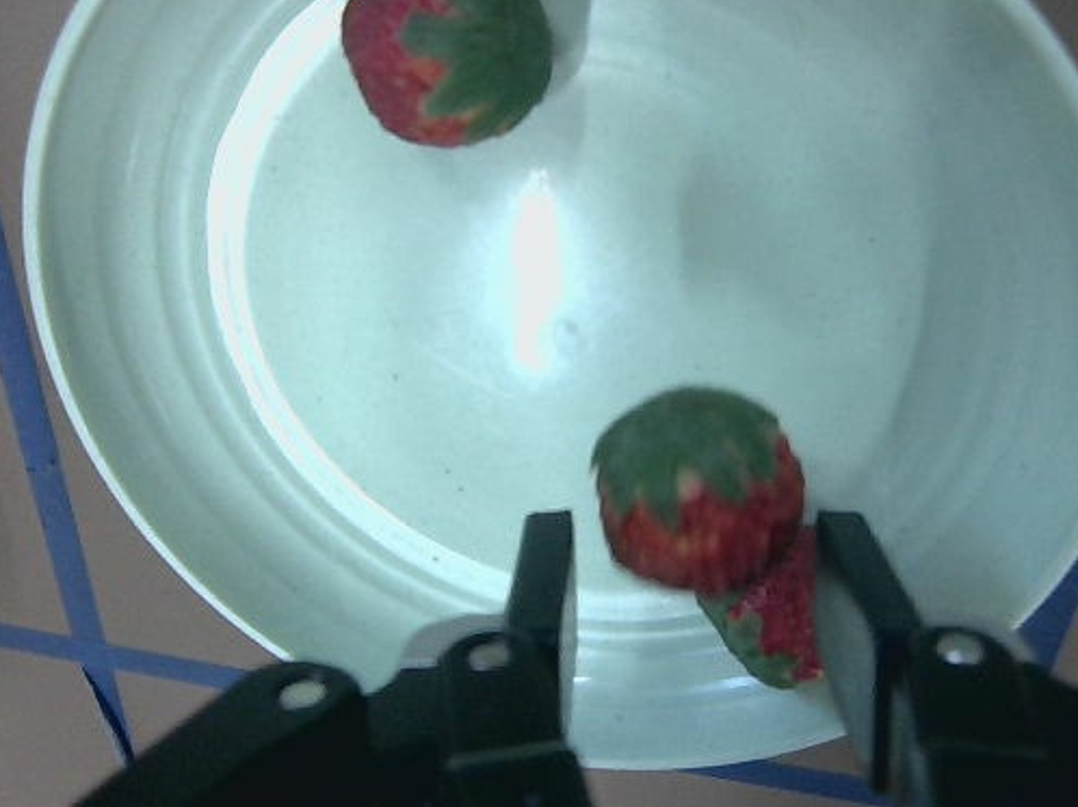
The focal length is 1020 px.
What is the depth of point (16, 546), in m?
0.260
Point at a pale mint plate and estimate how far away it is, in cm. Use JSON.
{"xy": [812, 178], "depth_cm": 17.7}
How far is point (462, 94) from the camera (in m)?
0.154
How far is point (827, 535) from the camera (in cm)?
14.7
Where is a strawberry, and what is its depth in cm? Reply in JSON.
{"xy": [447, 33], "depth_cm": 15.0}
